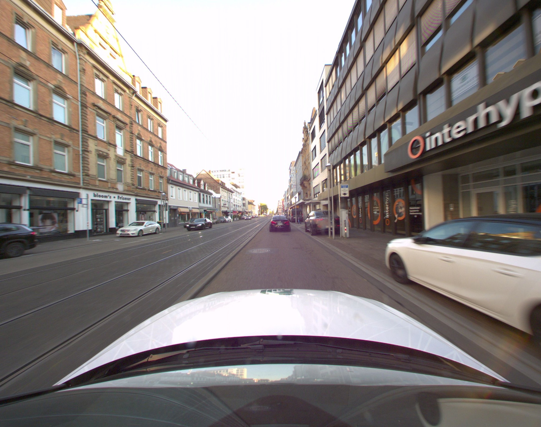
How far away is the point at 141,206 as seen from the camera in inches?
1082

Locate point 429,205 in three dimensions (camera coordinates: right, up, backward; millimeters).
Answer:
(6871, 303, -8993)

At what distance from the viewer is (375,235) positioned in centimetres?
1247

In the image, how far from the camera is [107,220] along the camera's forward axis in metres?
20.0

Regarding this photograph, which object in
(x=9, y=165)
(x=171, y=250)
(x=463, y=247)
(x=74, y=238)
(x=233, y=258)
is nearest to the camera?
(x=463, y=247)

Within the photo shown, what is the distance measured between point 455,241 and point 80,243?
65.7ft

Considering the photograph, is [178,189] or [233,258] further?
[178,189]

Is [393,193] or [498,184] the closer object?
[498,184]

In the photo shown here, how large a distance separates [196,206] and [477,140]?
139ft

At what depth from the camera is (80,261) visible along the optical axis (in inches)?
285

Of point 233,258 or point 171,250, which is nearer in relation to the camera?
point 233,258

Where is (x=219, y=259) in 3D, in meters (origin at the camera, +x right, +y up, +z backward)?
(-1.84, -1.54, -6.74)

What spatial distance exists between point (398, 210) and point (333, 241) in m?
4.17

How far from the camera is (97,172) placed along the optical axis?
738 inches

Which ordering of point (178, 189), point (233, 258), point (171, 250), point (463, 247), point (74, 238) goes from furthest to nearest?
point (178, 189)
point (74, 238)
point (171, 250)
point (233, 258)
point (463, 247)

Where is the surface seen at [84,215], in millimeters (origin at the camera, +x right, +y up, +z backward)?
(-16112, -224, -17195)

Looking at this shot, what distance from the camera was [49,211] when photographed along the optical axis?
15229mm

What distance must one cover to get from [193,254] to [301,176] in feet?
147

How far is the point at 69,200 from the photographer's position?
16.7 m

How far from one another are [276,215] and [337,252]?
36.2 feet

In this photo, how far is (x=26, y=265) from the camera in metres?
7.38

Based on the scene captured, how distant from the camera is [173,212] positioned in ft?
111

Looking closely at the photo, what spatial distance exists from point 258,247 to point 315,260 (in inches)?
139
